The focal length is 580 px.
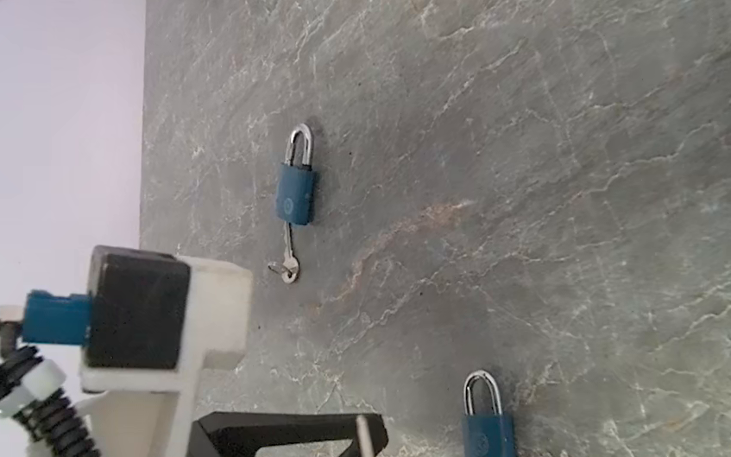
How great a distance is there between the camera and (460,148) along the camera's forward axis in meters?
0.283

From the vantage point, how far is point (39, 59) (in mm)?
773

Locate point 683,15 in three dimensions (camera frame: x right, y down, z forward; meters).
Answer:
(0.109, -0.068, 0.197)

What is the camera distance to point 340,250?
0.366m

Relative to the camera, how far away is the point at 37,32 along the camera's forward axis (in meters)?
0.775

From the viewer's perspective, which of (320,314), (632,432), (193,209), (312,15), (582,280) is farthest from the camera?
(193,209)

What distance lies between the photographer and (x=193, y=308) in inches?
7.02

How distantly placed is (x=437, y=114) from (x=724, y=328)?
0.542ft

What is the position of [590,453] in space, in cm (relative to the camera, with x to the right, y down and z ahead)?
(8.6, 8.0, 21.4)

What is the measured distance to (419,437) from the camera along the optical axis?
11.59 inches

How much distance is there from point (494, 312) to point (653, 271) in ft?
0.249

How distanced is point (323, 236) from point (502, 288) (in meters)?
0.157

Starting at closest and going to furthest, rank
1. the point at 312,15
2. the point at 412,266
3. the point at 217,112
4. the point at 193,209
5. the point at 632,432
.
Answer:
1. the point at 632,432
2. the point at 412,266
3. the point at 312,15
4. the point at 217,112
5. the point at 193,209

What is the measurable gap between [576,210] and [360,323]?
0.157 metres

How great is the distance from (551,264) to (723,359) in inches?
2.84

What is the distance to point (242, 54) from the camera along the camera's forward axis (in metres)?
0.514

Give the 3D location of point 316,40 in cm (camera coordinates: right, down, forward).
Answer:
(-3.3, -12.0, 40.7)

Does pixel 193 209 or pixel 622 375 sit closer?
pixel 622 375

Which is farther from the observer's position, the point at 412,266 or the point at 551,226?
the point at 412,266

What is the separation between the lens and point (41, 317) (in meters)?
0.166

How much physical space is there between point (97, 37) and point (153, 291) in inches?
29.57

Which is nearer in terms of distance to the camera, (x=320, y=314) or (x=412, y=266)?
(x=412, y=266)

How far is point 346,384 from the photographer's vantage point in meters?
0.353
